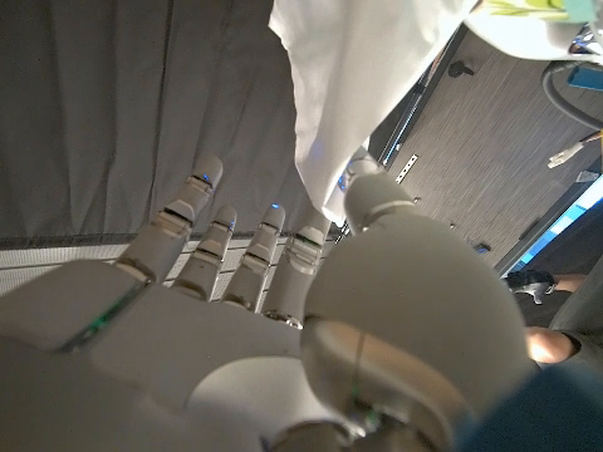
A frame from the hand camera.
Q1. From this vantage point, how far off is pixel <19, 241>? Answer in a sentence.
A1. I'd estimate 546 mm.

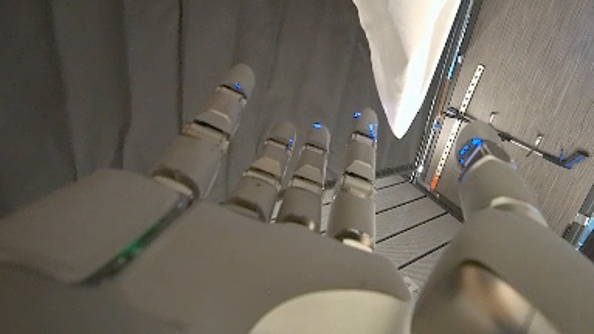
Q2. From this vantage point, how far off is pixel <481, 14>? Answer in a sentence.
A2. I'd estimate 2103 mm.

